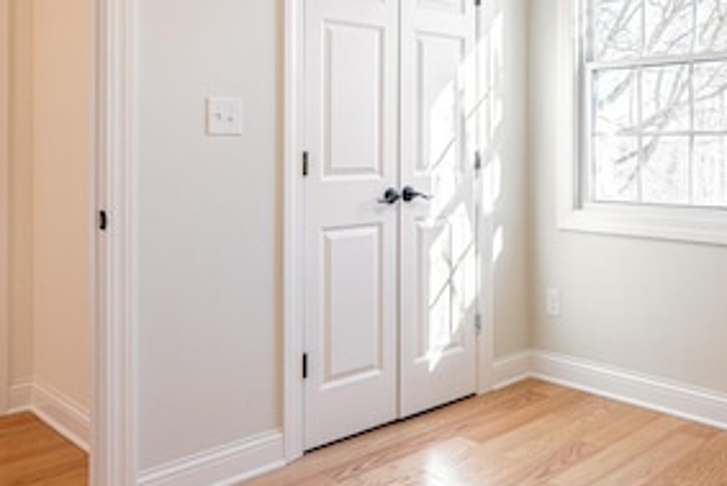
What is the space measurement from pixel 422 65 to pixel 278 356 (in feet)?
4.37

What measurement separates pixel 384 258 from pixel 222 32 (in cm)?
111

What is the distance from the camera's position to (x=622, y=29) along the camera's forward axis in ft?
10.5

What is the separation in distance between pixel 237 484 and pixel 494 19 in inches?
88.3

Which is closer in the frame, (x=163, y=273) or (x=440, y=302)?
(x=163, y=273)

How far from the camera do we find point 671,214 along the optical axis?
119 inches

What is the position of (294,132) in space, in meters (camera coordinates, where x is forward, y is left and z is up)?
(2.79, 0.24, 0.42)

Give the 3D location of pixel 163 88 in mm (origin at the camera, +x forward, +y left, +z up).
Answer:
(2505, 628, 511)

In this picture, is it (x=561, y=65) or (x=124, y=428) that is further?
(x=561, y=65)

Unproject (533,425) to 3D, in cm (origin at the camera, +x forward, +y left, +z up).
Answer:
(311, -73, -76)

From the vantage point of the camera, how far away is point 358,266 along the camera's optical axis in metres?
3.06

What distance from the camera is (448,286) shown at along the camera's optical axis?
337cm

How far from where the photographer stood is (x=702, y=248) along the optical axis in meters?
2.90

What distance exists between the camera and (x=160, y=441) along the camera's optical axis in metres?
2.62

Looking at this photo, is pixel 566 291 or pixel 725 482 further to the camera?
pixel 566 291

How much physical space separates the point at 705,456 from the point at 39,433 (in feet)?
8.78

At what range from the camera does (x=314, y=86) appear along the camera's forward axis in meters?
2.85

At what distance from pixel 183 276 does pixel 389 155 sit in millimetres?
967

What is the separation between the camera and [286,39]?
273 centimetres

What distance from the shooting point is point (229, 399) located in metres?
2.77

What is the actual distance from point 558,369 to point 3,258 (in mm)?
2562
